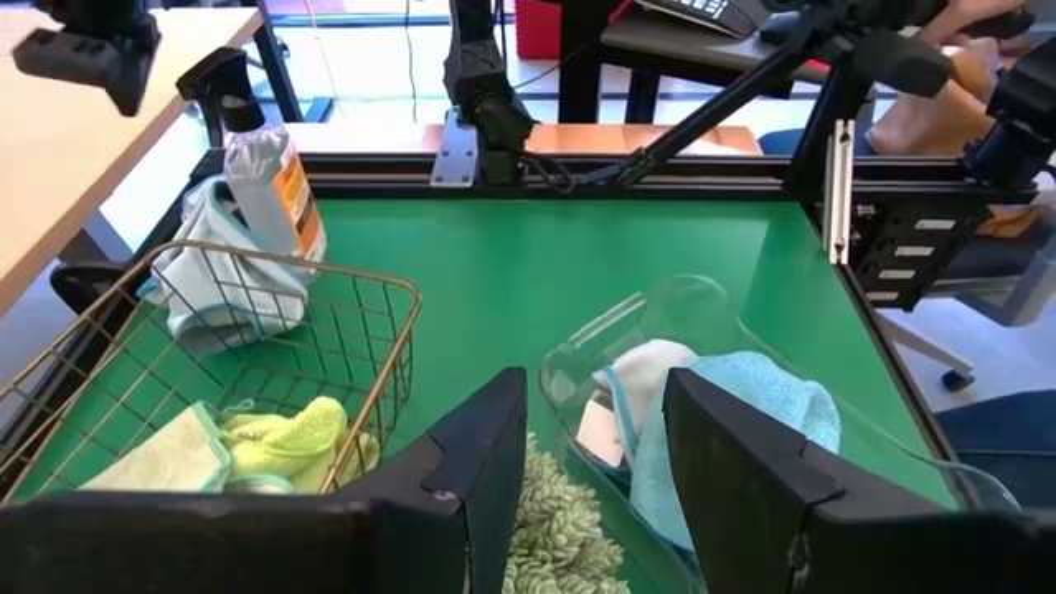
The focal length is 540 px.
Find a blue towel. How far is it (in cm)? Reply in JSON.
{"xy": [794, 398], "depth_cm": 29.0}
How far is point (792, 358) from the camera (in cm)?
49.7
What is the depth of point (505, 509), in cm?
8.2
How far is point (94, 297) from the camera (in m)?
0.53
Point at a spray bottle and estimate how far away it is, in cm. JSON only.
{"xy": [266, 175], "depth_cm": 45.0}
